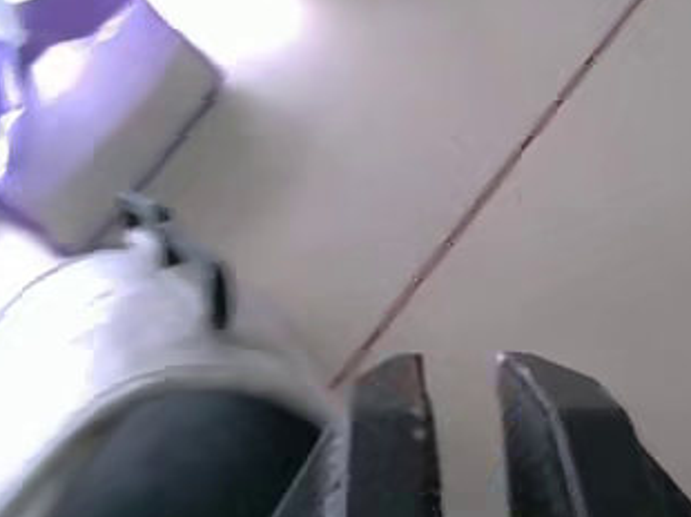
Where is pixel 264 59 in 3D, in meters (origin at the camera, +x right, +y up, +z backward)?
(-0.037, 0.092, -0.414)

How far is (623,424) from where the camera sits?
74 mm

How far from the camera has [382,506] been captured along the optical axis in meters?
0.067

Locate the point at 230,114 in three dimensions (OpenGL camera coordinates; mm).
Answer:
(-51, 63, -397)

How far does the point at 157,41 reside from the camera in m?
0.400

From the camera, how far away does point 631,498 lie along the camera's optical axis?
0.066m

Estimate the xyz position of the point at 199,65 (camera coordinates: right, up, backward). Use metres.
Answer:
(-0.066, 0.087, -0.410)

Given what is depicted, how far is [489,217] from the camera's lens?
0.900 ft

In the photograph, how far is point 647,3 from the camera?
0.963 ft

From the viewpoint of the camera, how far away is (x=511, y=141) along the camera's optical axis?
0.950 ft

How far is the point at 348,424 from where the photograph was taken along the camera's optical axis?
3.12 inches

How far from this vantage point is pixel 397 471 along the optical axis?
7.1 cm
